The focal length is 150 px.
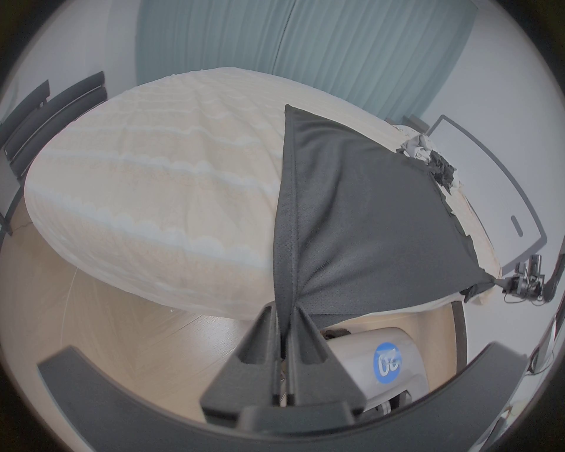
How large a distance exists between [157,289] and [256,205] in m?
0.162

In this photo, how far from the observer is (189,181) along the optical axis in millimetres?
131

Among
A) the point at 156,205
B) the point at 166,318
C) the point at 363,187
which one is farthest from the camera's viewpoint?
the point at 166,318

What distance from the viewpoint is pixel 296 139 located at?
0.218 m

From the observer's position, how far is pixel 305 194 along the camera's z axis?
0.533ft

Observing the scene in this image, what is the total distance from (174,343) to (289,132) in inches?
24.31

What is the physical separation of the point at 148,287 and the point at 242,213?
167mm

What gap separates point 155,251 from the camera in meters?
0.104

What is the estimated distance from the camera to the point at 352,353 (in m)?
0.229

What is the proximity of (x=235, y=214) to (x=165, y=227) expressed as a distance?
2.36 inches

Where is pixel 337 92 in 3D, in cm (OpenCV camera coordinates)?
(57.2, -136.5, 119.3)

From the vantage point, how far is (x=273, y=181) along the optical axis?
16.4 centimetres

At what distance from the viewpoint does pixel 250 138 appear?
200 mm

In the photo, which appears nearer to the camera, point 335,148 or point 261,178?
point 261,178

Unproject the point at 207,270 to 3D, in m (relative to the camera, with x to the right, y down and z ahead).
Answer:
(-0.060, 0.036, 0.114)

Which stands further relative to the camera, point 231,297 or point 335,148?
point 335,148

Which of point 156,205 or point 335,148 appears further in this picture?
point 335,148

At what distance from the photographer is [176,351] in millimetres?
320

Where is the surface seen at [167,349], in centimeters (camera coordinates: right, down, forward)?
(-34.5, 37.0, 31.3)

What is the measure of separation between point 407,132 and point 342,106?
2.943 ft

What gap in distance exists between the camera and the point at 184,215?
0.114m

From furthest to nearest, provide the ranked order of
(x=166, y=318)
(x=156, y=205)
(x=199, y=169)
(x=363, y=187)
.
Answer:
(x=166, y=318), (x=363, y=187), (x=199, y=169), (x=156, y=205)

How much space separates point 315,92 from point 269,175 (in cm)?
94.7
